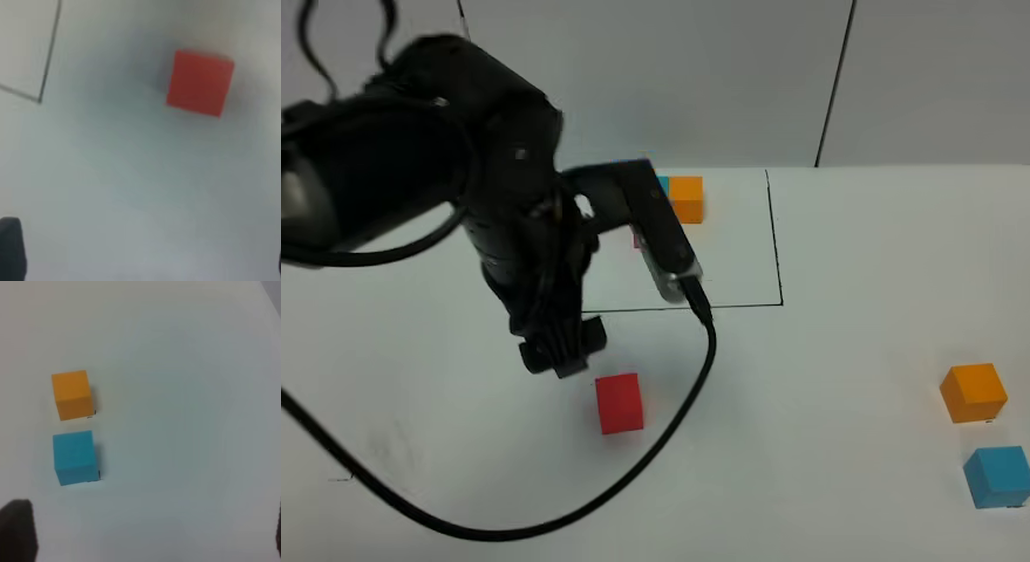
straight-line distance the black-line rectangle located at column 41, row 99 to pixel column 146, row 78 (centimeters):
11.2
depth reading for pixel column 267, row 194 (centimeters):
27.3
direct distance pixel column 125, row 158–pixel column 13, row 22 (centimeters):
17.0
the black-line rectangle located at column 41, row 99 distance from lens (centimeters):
29.4
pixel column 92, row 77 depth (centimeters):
27.4
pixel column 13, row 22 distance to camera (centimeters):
27.6
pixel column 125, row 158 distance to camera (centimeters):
29.0
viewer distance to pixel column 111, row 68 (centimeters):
26.8
